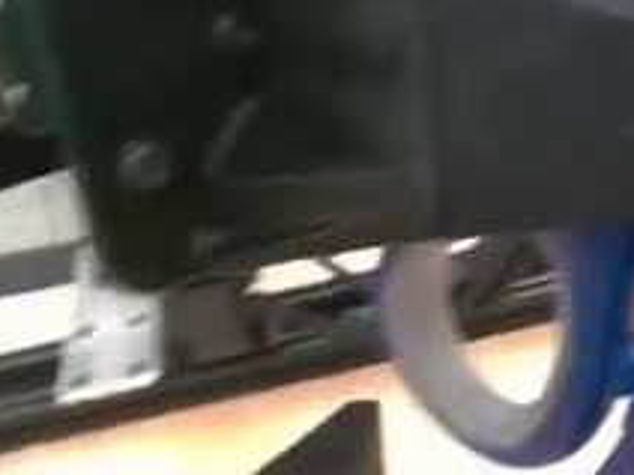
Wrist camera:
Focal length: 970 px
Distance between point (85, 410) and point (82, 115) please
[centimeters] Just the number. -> 43.2
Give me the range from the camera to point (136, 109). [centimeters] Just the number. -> 10.1
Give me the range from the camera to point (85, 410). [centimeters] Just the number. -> 51.0
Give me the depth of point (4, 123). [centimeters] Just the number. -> 11.5
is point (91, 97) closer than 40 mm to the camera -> Nope
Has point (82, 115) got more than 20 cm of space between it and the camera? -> Nope
